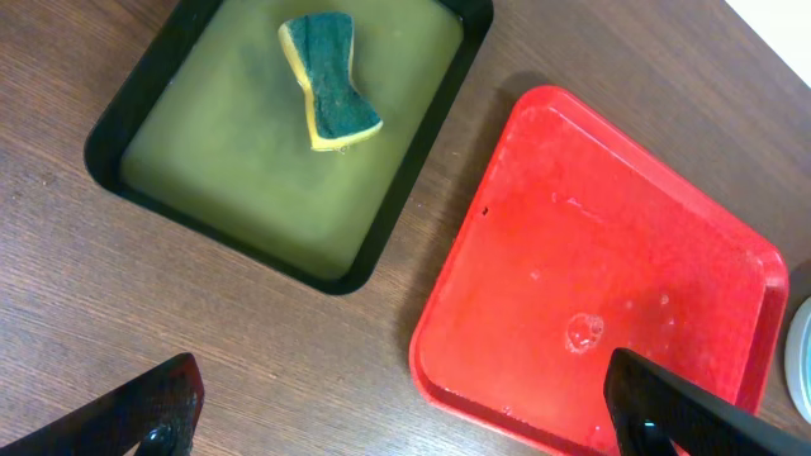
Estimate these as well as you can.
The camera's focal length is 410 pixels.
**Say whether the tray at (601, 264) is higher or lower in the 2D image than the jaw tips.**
Higher

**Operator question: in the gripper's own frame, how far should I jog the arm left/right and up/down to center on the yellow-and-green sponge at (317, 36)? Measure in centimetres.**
Left 6.3 cm / up 6.7 cm

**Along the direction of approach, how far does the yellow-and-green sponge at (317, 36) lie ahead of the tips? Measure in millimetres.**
251 mm

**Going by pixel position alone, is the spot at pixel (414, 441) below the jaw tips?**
Yes

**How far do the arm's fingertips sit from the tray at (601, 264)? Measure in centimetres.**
36.5 cm

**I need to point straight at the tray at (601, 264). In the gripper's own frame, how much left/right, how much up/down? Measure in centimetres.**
Right 19.2 cm / down 13.7 cm

